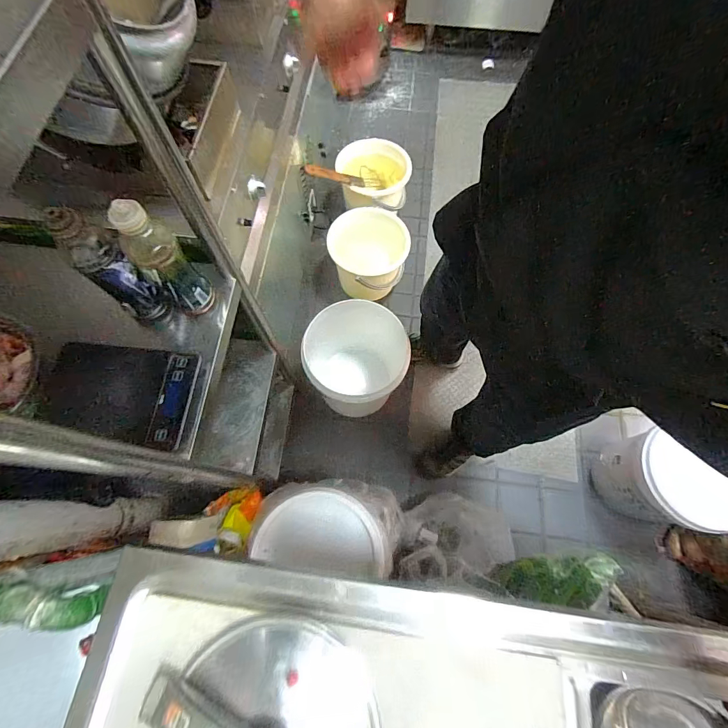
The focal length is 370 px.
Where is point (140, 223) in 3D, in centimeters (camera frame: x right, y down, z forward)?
(-28.4, -17.8, 47.2)

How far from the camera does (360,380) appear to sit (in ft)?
4.535

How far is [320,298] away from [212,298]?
0.866m

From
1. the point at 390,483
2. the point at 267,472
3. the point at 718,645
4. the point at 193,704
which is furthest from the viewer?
the point at 390,483

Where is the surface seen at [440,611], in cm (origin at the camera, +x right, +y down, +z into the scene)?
(10.0, 32.1, 48.3)

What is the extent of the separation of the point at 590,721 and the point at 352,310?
1171mm

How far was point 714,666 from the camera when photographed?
46.4cm

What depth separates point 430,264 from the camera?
1.569 metres

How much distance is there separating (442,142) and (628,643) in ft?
6.029

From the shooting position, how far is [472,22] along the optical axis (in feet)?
6.000

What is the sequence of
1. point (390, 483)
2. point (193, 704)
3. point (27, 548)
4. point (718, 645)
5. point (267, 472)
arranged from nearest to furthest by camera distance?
point (193, 704) < point (718, 645) < point (27, 548) < point (267, 472) < point (390, 483)

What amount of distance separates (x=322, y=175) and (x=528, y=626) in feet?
4.226

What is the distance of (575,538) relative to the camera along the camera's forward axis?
118.2 cm

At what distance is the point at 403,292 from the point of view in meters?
1.524

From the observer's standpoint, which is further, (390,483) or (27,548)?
(390,483)

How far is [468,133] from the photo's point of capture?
5.644 ft

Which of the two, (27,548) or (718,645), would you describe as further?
(27,548)

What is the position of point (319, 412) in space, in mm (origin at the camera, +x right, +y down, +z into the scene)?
(-155, 169, 1304)

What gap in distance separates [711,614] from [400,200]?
1.603m

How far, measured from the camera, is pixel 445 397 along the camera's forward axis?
1379mm

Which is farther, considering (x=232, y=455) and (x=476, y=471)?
(x=476, y=471)

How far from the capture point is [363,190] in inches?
54.28

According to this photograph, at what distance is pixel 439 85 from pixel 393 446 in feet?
6.146
